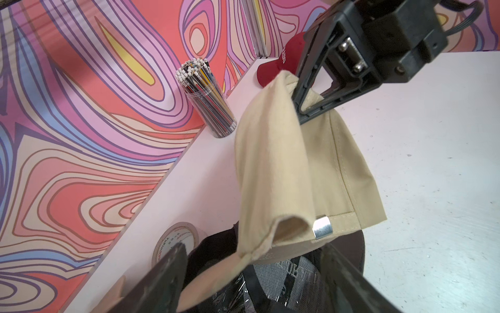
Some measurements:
Operator: State the lateral offset of the tape roll with respect to the gripper tips. In millimetres, please.
Robot: 139 mm left
Operator: How far forward of the tool tip is the tape roll, along the tool axis, in millimetres?
Robot: Roughly 189 mm
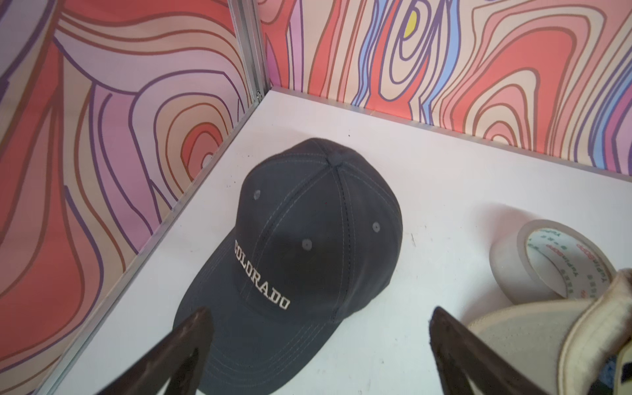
Operator: State the lateral offset of the tape roll with respect to the gripper tips. In millimetres, please.
Robot: 291 mm right
Operator: How far forward of the tool tip is the beige cap, along the tool axis, in millimetres?
Robot: Roughly 57 mm
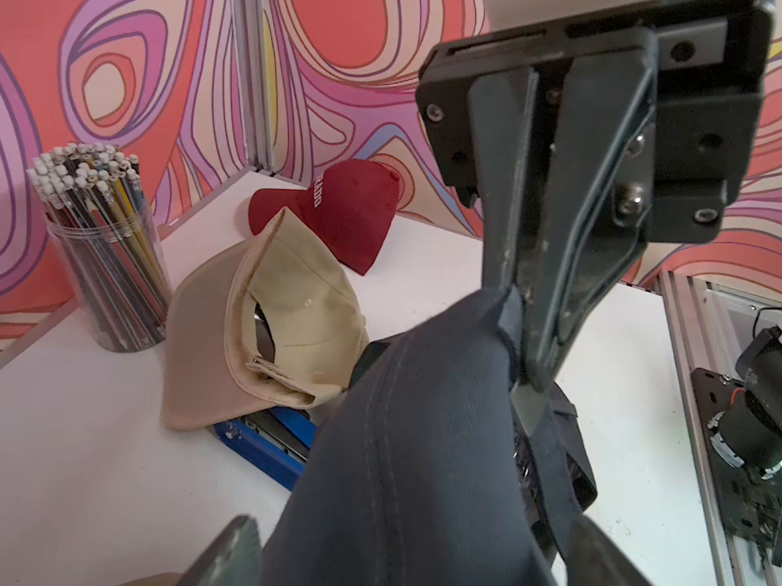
Operator: State the lateral offset of the pencil tub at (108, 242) with respect to the gripper tips. In millimetres, please.
Robot: 269 mm left
Operator: How far forward of the tool tip is the pencil tub, along the tool axis, in millimetres?
Robot: Roughly 315 mm
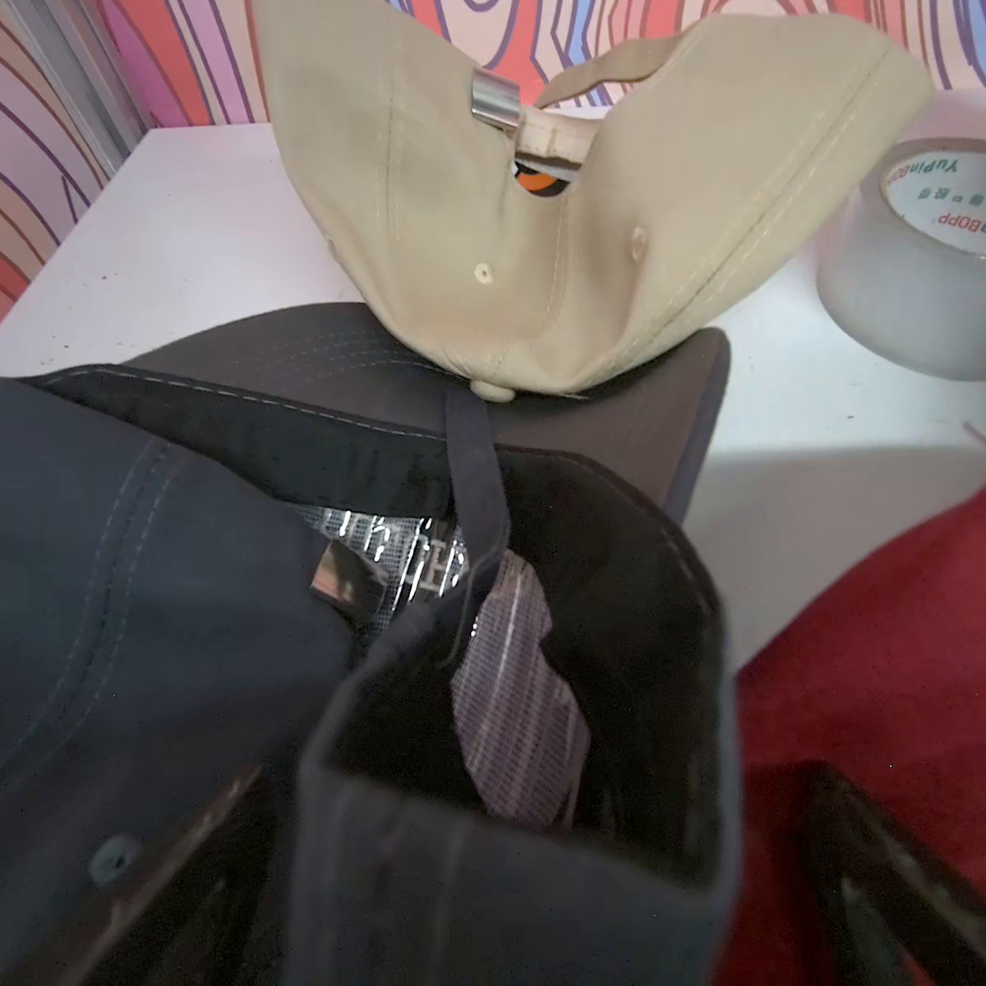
Operator: State the lateral offset of the tape roll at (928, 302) with respect to the gripper tips. In millimetres, please.
Robot: 155 mm right
Operator: How far forward of the tool tip is the tape roll, along the tool axis, in millimetres?
Robot: Roughly 158 mm
